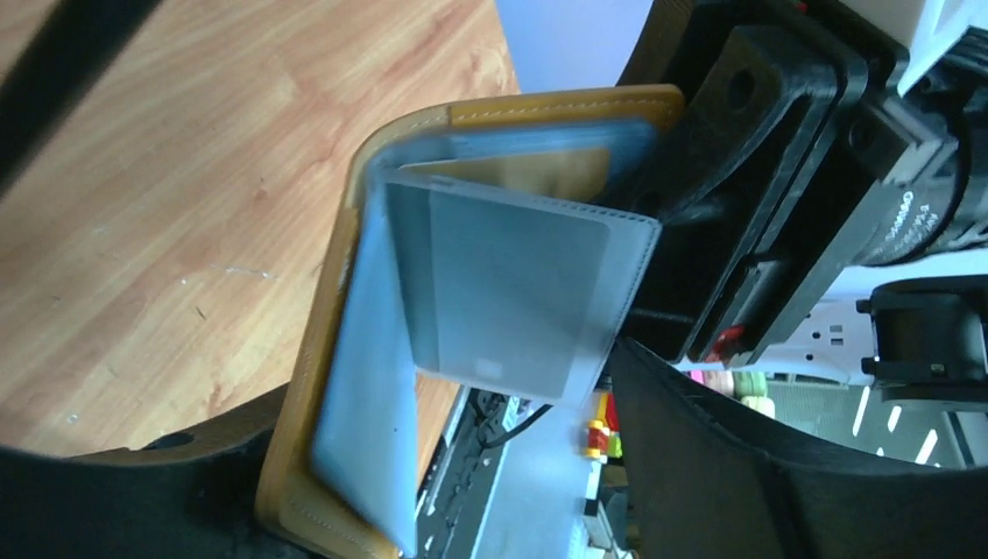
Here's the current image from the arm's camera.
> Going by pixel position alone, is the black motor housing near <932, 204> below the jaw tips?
No
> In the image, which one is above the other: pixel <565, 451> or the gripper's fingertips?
The gripper's fingertips
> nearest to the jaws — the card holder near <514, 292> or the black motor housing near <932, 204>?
The card holder
